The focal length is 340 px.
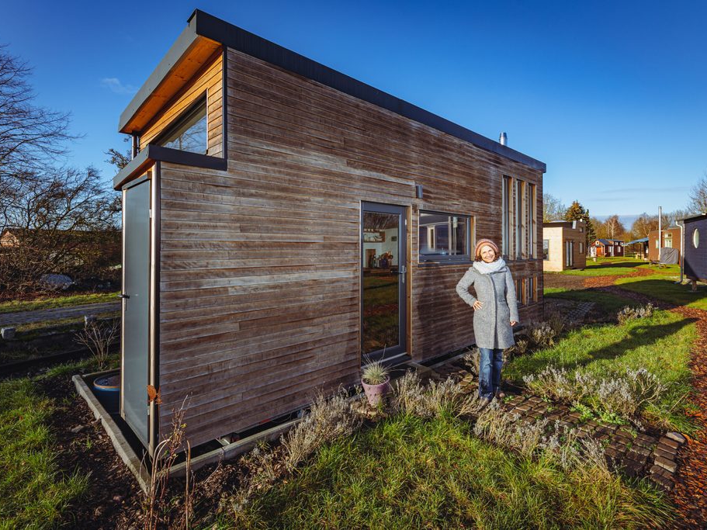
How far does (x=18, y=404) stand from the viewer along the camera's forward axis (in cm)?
424

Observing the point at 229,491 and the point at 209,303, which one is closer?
the point at 229,491

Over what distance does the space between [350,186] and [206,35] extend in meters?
2.27

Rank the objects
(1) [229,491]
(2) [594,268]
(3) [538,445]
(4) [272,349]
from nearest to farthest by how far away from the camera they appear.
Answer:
(1) [229,491] → (3) [538,445] → (4) [272,349] → (2) [594,268]

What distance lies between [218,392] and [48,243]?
16.2 m

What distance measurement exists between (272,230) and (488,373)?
3.15m

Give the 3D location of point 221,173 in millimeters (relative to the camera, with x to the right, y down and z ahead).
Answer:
(-1340, -929, 3382)

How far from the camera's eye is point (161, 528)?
232cm

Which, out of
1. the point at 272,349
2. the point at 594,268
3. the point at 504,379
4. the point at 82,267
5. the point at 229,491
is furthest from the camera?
the point at 594,268

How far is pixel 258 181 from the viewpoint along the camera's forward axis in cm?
369

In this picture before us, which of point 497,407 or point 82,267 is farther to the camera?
point 82,267

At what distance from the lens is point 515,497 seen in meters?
2.53

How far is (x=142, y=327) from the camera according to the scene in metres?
3.27

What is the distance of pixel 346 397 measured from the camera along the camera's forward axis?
4.19 metres

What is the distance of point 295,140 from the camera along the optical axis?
4.04m

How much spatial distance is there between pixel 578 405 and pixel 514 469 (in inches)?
71.5

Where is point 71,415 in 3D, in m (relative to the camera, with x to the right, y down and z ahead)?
(-3.48, 1.85, 4.08)

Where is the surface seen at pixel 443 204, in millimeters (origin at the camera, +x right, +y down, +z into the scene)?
(1633, -1107, 6160)

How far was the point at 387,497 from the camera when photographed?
2527mm

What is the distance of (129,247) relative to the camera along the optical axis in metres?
3.73

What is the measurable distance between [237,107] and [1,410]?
15.3 feet

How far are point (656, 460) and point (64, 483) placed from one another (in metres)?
5.09
